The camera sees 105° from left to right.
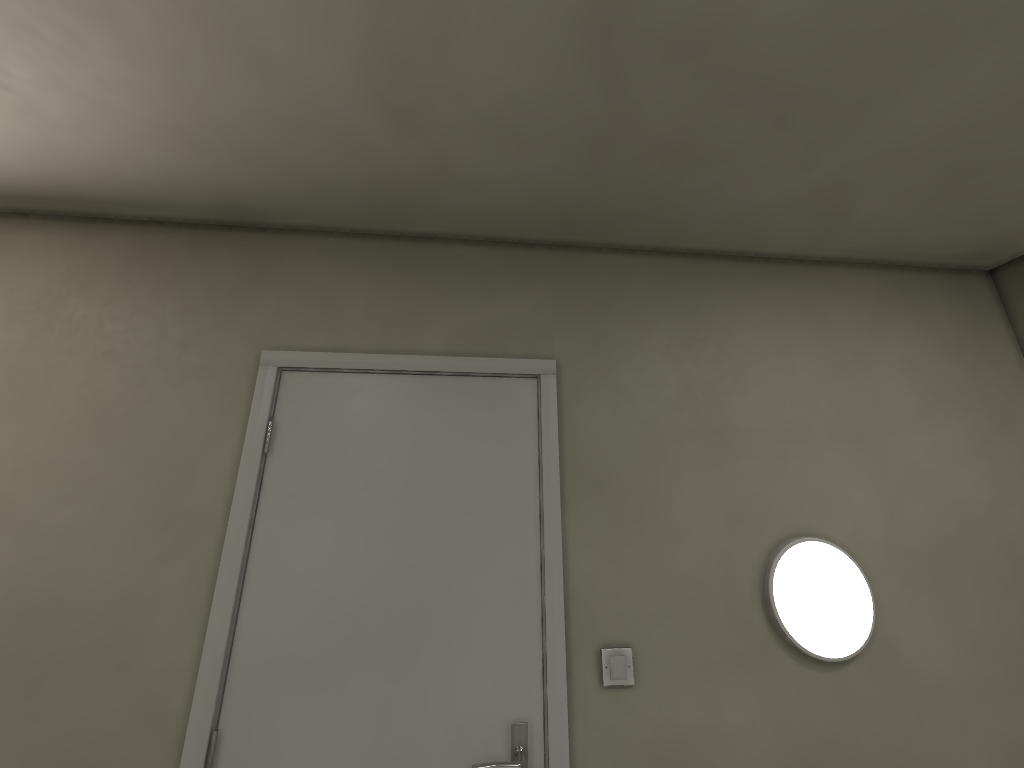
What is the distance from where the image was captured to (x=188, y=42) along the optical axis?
2.628 feet

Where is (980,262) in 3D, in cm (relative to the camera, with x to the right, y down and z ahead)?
(181.3, -47.0, 152.7)

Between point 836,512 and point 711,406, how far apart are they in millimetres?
488

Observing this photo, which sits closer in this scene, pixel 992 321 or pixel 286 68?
pixel 286 68

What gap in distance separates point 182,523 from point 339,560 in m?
0.430

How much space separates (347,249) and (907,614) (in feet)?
6.792

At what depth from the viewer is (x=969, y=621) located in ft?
3.843

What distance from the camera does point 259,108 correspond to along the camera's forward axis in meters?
0.934

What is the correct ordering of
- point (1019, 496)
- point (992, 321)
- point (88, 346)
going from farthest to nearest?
point (992, 321) → point (1019, 496) → point (88, 346)

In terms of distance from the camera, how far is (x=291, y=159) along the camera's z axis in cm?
107.2

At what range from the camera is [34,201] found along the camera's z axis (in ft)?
4.007

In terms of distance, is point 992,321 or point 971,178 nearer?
point 971,178

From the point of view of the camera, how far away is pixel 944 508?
126.8 cm

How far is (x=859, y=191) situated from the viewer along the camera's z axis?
46.50 inches

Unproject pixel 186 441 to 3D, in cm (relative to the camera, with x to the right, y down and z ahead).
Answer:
(-92.0, 16.3, 111.6)

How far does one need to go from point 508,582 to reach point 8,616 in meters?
1.224

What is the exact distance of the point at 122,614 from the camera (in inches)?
38.76

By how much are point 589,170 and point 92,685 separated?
1.800 m

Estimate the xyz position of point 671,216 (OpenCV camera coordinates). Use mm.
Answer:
(519, -545, 1284)

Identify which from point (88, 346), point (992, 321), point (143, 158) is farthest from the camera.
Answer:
point (992, 321)

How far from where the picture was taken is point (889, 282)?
1515 millimetres

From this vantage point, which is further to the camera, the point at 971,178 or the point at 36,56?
the point at 971,178

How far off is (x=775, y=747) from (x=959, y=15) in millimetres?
1688
